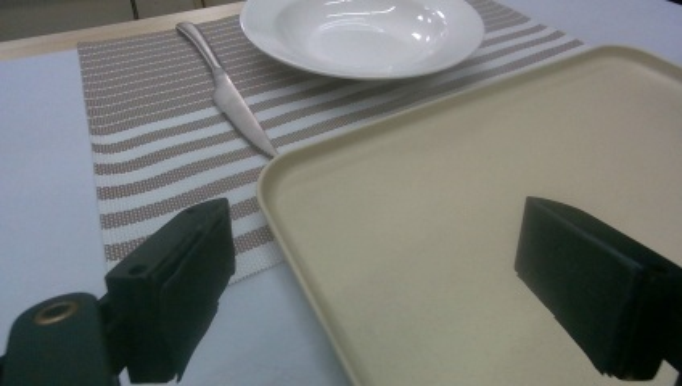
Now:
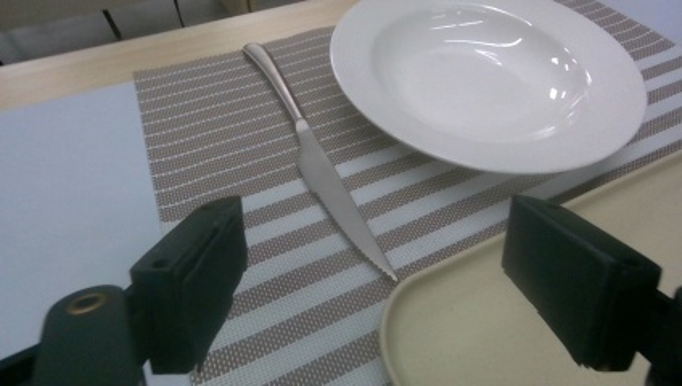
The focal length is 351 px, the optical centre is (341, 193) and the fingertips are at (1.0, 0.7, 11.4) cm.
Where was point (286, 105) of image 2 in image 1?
[208, 60]
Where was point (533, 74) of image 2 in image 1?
[405, 29]
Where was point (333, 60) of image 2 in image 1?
[242, 20]
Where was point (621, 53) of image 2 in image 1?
[466, 2]
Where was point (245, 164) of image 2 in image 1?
[168, 100]
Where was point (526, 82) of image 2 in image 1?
[400, 35]
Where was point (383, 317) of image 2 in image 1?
[259, 182]
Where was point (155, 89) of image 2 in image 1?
[96, 54]
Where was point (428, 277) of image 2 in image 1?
[304, 153]
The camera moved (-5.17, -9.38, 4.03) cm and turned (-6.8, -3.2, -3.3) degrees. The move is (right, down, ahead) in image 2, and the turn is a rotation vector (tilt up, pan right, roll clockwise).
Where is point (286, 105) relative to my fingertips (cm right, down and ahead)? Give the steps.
In image 1: (208, 60)
Lens distortion: small
Without the rotation = (208, 60) rotated by (6.8, 3.2, 3.3) degrees = (233, 6)
Parallax in y = 6 - 105 = -99 px
Pixels from centre = 6 - 193 = -187 px
Depth = (focal length * move down - pixels from centre * move ahead) / parallax = (351 * (-9.38) - (-187) * 4.03) / (-99) = (-3292.38 - (-753.61)) / (-99) = -2538.77 / (-99) = 25.6 cm
Right of the camera = (x - centre x) * depth / focal length = (286 - 341) * 25.6 / 351 = -4.0 cm
Down from the camera = (y - centre y) * depth / focal length = (105 - 193) * 25.6 / 351 = -6.4 cm
From the fingertips = (right, down, depth) - fingertips = (-4.0, -6.4, 25.6) - (1.0, 0.7, 11.4) = (-5.0, -7.1, 14.2) cm
Between the fingers? no
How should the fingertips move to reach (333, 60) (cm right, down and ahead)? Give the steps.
In image 1: (242, 20)
Lens distortion: small
Without the rotation = (242, 20) rotated by (6.8, 3.2, 3.3) degrees = (269, -38)
Parallax in y = -38 - 60 = -98 px
Pixels from centre = -38 - 193 = -231 px
Depth = (focal length * move down - pixels from centre * move ahead) / parallax = (351 * (-9.38) - (-231) * 4.03) / (-98) = (-3292.38 - (-930.93)) / (-98) = -2361.45 / (-98) = 24.1 cm
Right of the camera = (x - centre x) * depth / focal length = (333 - 341) * 24.1 / 351 = -0.5 cm
Down from the camera = (y - centre y) * depth / focal length = (60 - 193) * 24.1 / 351 = -9.1 cm
From the fingertips = (right, down, depth) - fingertips = (-0.5, -9.1, 24.1) - (1.0, 0.7, 11.4) = (-1.5, -9.8, 12.7) cm
Between the fingers? no
